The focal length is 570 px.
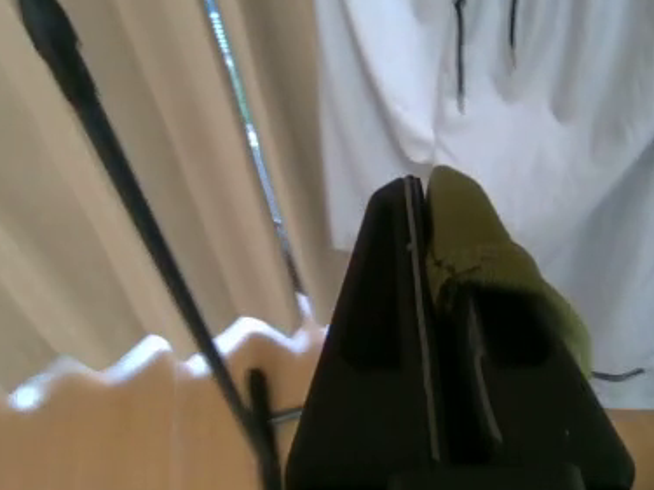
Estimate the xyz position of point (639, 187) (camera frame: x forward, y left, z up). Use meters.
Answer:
(0.475, -0.275, 0.051)

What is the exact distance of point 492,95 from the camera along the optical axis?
0.54 m

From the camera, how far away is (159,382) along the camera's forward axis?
119.6 centimetres

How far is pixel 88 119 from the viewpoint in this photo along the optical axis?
1.698 feet

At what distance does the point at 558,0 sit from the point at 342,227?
58.5cm

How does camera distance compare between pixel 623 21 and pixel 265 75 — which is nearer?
pixel 623 21

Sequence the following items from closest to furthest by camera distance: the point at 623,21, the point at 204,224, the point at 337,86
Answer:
the point at 623,21 < the point at 337,86 < the point at 204,224

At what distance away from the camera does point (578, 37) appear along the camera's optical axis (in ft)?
1.47

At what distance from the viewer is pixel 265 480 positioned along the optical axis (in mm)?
997

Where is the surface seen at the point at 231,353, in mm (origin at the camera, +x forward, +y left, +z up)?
(1213, 194, -222)

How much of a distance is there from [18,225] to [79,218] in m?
0.09

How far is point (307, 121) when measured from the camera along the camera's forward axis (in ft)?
2.90

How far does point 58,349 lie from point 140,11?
723 mm

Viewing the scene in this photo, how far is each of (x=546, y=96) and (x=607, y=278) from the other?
0.22 meters

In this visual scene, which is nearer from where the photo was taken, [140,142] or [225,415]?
[140,142]

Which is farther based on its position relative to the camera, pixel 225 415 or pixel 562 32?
pixel 225 415

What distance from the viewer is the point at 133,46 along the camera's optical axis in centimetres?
79.7

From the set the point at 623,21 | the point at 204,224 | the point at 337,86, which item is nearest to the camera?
the point at 623,21

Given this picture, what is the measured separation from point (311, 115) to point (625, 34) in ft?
1.75

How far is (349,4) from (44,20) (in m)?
0.30

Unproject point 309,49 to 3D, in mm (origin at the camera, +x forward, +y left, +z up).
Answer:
(804, 23, 279)

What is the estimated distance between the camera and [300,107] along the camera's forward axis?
34.06 inches

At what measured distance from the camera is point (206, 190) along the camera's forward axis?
3.193 feet
